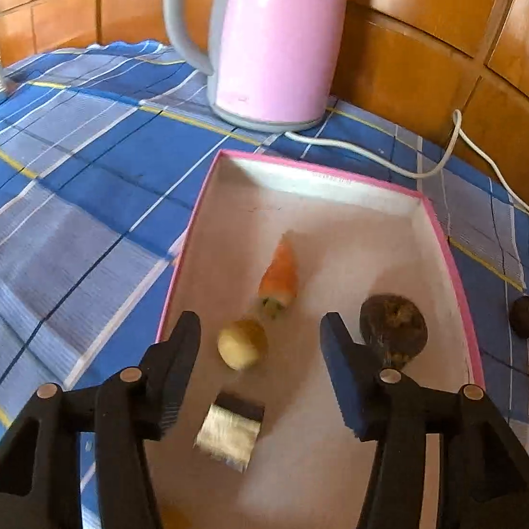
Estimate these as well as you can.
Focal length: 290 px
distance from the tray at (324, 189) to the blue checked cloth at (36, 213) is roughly 24.0 cm
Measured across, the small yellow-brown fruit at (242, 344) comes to 2.5 cm.
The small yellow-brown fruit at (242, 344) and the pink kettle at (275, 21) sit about 25.9 cm from each other.
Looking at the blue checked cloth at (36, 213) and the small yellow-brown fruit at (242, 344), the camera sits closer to the small yellow-brown fruit.
